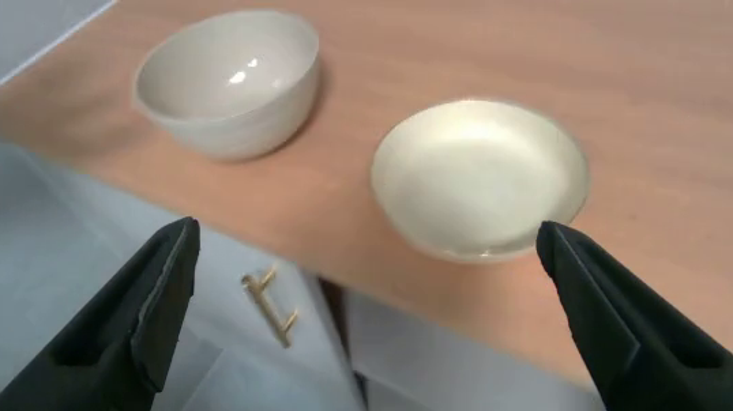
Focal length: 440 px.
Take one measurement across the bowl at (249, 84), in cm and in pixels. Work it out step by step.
True size ≈ 14.3 cm
Opposite edges: (135, 84), (318, 84)
Size in the image = 318 − 135 = 183 px
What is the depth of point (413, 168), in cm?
33.4
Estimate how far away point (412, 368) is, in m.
0.607
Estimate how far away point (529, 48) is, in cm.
42.4
